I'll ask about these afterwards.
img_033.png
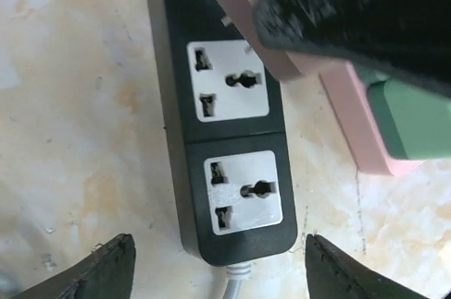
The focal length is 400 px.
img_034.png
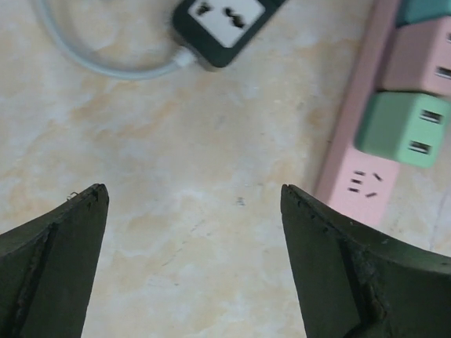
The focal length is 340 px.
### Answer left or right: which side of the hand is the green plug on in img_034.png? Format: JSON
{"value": "right"}

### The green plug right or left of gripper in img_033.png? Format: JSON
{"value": "right"}

